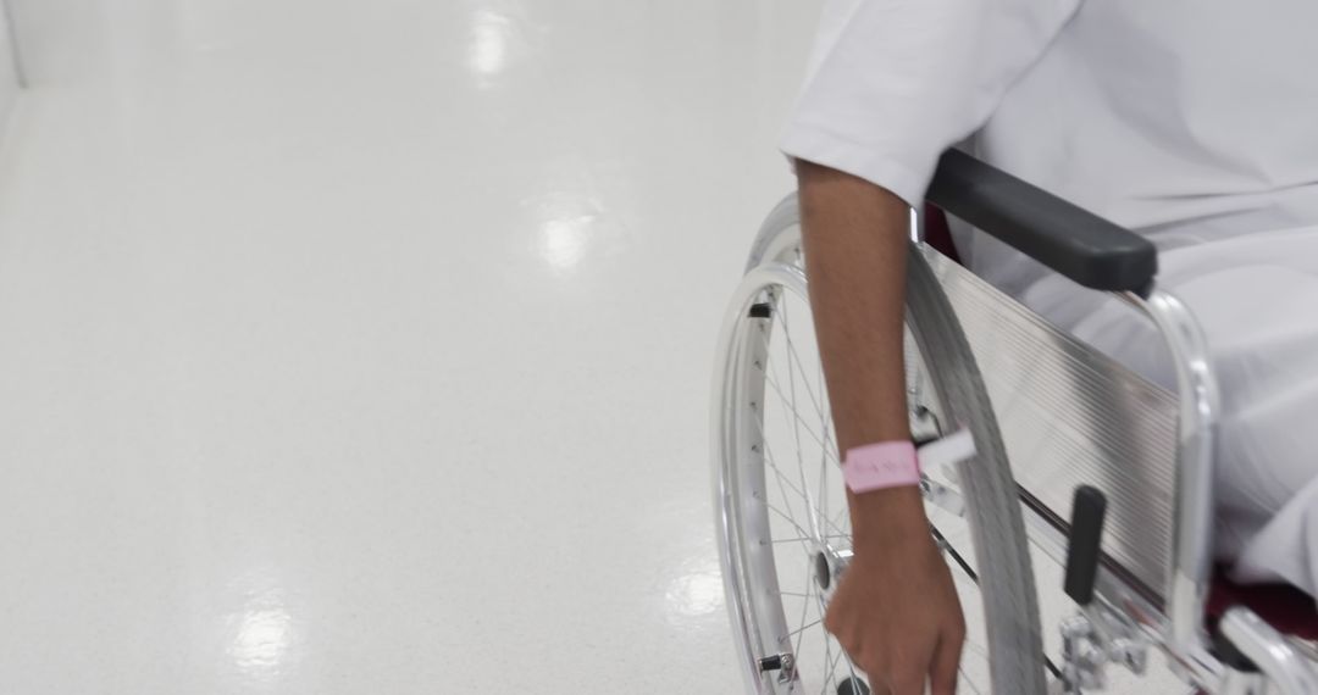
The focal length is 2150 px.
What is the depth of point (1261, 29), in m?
1.439
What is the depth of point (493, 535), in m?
2.299
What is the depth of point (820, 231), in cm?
142.5
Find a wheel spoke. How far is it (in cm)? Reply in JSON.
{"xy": [797, 428], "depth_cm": 202.3}
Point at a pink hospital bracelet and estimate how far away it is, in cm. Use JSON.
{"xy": [902, 461], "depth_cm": 140.2}
